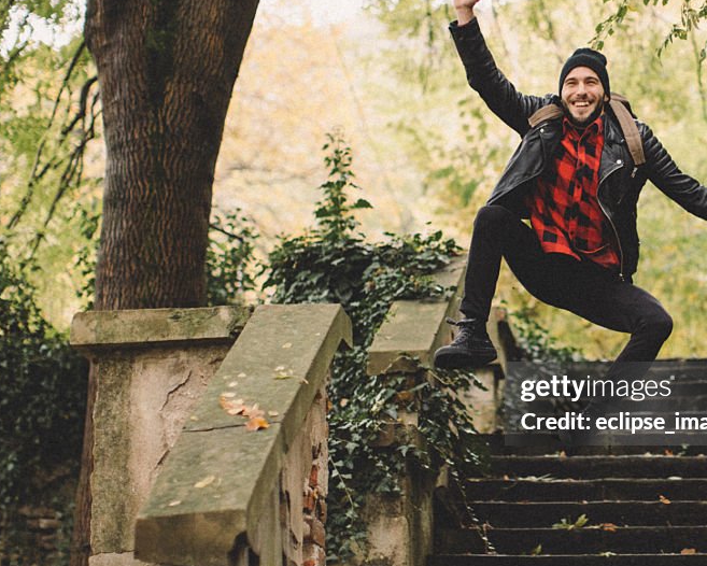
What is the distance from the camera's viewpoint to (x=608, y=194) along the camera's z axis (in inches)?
191

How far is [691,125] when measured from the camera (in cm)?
1765

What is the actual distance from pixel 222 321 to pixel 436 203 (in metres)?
16.7

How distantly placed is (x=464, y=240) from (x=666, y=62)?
450 cm

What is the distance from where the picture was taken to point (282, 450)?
13.2 feet

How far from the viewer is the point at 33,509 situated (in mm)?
9208

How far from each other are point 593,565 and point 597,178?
85.9 inches

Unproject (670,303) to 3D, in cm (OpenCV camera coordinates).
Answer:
(503, 33, 1812)

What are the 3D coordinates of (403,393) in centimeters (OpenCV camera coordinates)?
(27, 59, 622)

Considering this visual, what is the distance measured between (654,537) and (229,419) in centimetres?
308

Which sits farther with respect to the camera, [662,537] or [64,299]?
[64,299]

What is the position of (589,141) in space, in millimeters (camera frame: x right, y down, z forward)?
(1019, -612, 4937)

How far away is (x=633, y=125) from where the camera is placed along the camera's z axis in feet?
16.2

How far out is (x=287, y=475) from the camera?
4268 millimetres

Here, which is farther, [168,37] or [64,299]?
[64,299]

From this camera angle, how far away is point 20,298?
9.45 m

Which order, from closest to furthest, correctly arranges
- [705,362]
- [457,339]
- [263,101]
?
[457,339] < [705,362] < [263,101]

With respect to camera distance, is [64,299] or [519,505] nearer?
[519,505]

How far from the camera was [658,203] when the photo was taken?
1820 cm

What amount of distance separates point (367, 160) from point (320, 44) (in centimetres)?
257

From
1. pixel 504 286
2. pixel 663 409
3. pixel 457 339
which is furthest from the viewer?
pixel 504 286

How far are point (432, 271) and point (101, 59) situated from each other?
246 centimetres

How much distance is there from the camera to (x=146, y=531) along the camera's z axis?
137 inches
